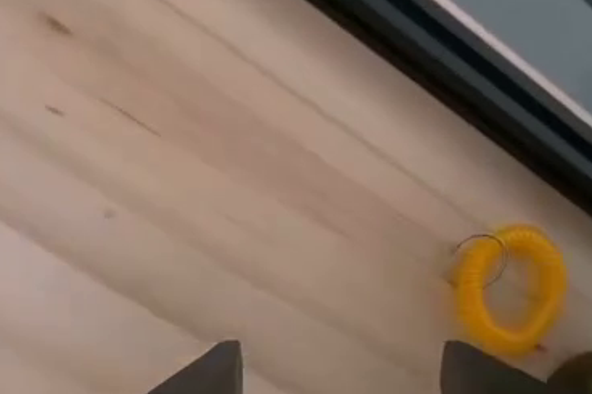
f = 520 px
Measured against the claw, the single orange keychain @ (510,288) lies right.
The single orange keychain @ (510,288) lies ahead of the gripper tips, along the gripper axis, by 10.2 cm.
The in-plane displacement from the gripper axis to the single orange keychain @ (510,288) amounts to 7.7 cm to the right and 2.5 cm down.
